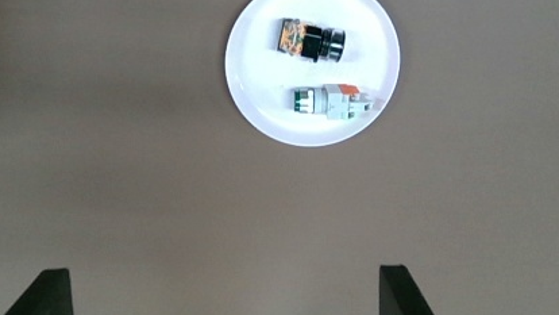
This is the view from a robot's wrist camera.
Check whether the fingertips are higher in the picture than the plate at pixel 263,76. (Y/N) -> N
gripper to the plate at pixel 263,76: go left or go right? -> right
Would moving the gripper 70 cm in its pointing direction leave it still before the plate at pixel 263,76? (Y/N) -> N
